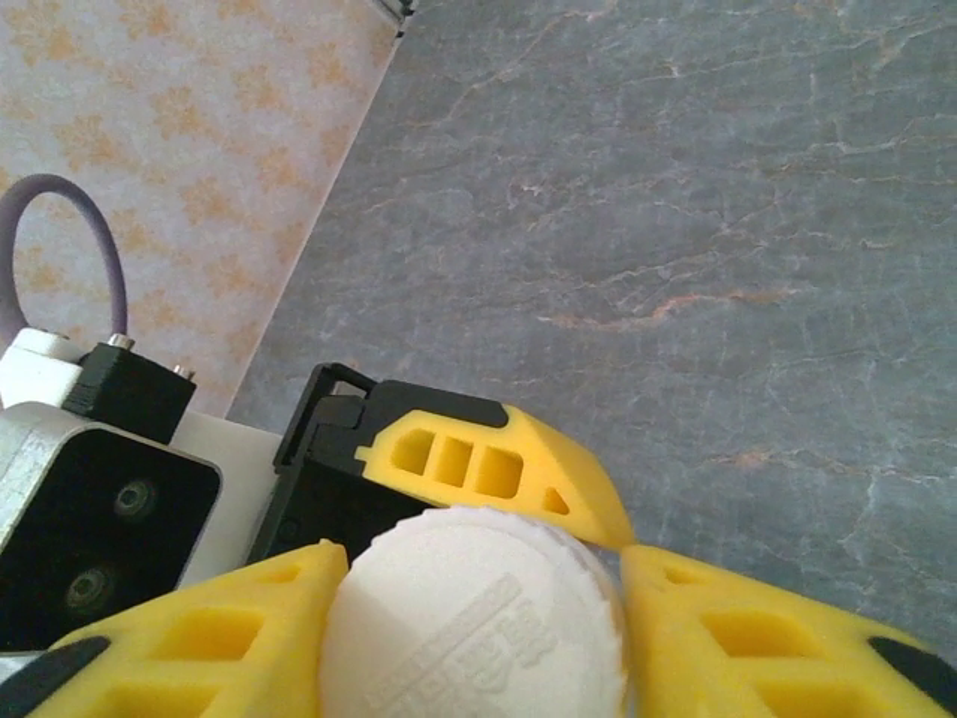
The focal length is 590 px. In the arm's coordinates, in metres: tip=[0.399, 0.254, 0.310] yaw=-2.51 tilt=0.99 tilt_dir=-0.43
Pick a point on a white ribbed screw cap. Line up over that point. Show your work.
White ribbed screw cap: pixel (471, 599)
Where the gripper would land: (486, 574)
Error right in the image ≈ 0.008 m, after correcting for the viewing angle (in raw pixels, the point is left of the landing spot)
Error up in the image ≈ -0.003 m
Image right, in the arm's axes = (cos(yaw), sin(yaw)) = (cos(-2.51), sin(-2.51)) = (-0.807, -0.590)
Image up, in the arm's axes = (-sin(yaw), cos(yaw)) = (0.590, -0.807)
Move = error right × image right + error up × image up = 0.008 × (-0.807, -0.590) + (-0.003) × (0.590, -0.807) = (-0.008, -0.002) m
Goal = tip + move = (0.399, 0.254) + (-0.008, -0.002) = (0.391, 0.252) m
Distance to move = √((-0.008)² + (-0.002)²) = 0.008 m
Lined up to begin with (within 0.02 m)? 0.008 < 0.02, so yes
